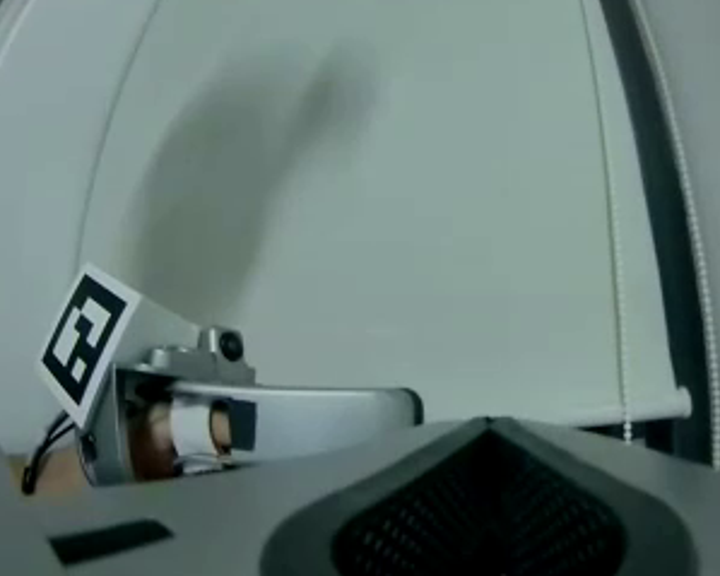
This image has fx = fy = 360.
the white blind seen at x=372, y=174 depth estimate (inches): 13
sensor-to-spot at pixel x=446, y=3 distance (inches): 13
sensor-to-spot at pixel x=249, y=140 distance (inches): 16
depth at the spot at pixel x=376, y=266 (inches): 13
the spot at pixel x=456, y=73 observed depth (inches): 12
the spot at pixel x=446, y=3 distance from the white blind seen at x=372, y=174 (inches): 8
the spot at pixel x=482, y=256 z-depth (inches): 11
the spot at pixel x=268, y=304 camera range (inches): 15
